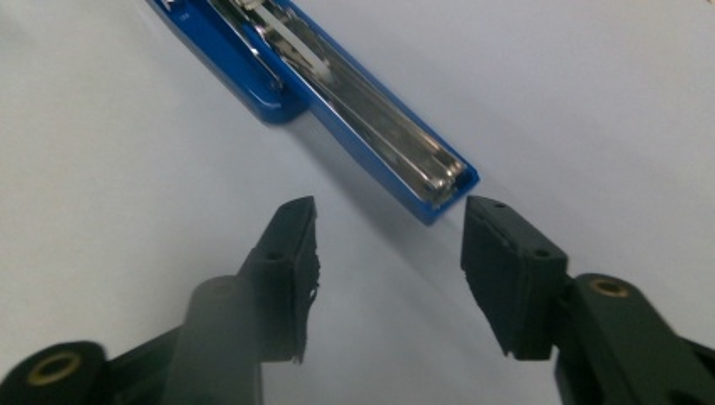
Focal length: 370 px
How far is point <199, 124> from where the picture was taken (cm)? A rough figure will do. 17
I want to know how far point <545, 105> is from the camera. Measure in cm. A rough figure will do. 17
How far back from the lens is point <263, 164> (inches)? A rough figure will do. 6
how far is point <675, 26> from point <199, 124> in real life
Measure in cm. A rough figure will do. 25
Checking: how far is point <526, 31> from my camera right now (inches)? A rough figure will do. 8
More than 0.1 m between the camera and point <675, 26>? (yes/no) yes
